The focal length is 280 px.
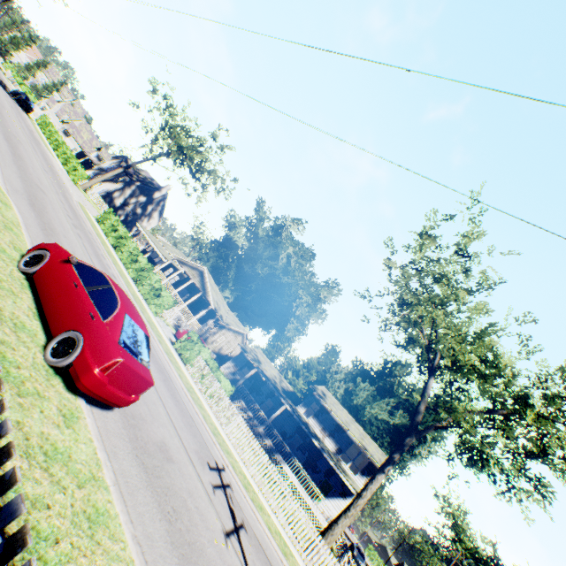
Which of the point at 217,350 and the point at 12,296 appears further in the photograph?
the point at 217,350

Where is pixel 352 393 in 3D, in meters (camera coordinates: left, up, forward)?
(-12.83, -20.50, 52.28)

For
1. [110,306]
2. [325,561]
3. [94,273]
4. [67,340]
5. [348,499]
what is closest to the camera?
[67,340]

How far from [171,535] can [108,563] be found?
2181 mm

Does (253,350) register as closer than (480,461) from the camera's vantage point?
No

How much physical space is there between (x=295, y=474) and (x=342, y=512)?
54.1 ft

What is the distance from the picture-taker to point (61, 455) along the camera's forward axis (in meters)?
4.15

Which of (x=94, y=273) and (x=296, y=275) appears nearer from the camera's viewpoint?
(x=94, y=273)

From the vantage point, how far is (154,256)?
47.7 m

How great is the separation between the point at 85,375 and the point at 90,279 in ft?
8.25

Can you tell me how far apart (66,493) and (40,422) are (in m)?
1.12

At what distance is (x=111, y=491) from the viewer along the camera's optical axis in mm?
4613

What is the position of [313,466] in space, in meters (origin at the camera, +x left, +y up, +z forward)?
(-3.18, -19.15, 29.53)

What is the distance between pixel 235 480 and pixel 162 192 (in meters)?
53.3

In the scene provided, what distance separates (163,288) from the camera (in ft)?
72.6

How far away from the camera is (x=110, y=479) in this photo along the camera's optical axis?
15.6ft

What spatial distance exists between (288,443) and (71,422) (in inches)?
1214

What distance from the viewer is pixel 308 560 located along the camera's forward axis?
12797mm

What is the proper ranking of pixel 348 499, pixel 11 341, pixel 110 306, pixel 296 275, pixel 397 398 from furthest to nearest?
pixel 296 275, pixel 397 398, pixel 348 499, pixel 110 306, pixel 11 341

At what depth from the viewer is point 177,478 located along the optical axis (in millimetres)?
7266

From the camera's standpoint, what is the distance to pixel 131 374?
5.79 meters

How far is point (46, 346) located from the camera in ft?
18.7

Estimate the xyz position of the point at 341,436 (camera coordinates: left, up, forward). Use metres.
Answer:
(-6.40, -16.69, 30.78)
